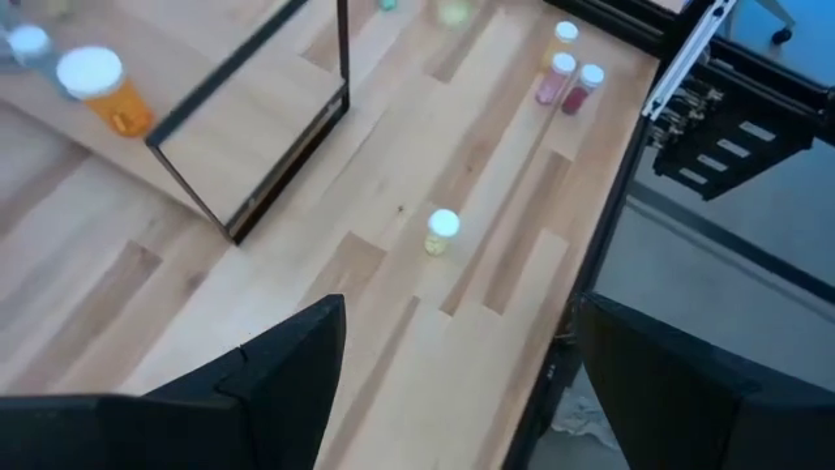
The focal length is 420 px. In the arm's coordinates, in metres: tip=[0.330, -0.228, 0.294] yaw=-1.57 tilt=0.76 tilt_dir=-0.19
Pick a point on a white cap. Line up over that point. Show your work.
White cap: pixel (91, 71)
Going straight down, the gripper lands at: (375, 384)
Gap right in the picture ≈ -0.242 m
Gap up in the picture ≈ 0.225 m
Picture right, in the arm's axes = (cos(yaw), sin(yaw)) = (cos(-1.57), sin(-1.57)) = (0.001, -1.000)
Picture up, in the arm's axes = (-sin(yaw), cos(yaw)) = (1.000, 0.001)
Move = gap right × picture right + gap up × picture up = -0.242 × (0.001, -1.000) + 0.225 × (1.000, 0.001) = (0.225, 0.242) m
Goal = tip + move = (0.330, -0.228) + (0.225, 0.242) = (0.555, 0.014) m
Distance to move = √(0.225² + 0.242²) = 0.330 m
Lined up to begin with (within 0.02 m)? 0.330 ≥ 0.02, so no
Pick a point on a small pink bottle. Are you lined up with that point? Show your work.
Small pink bottle: pixel (564, 64)
Going straight down, the gripper lands at: (375, 384)
Gap right in the picture ≈ 0.191 m
Gap up in the picture ≈ 0.338 m
Picture right, in the arm's axes = (cos(yaw), sin(yaw)) = (cos(-1.57), sin(-1.57)) = (0.001, -1.000)
Picture up, in the arm's axes = (-sin(yaw), cos(yaw)) = (1.000, 0.001)
Move = gap right × picture right + gap up × picture up = 0.191 × (0.001, -1.000) + 0.338 × (1.000, 0.001) = (0.338, -0.191) m
Goal = tip + move = (0.330, -0.228) + (0.338, -0.191) = (0.668, -0.419) m
Distance to move = √(0.338² + (-0.191)²) = 0.388 m
Lined up (within 0.02 m)? 0.388 ≥ 0.02, so no
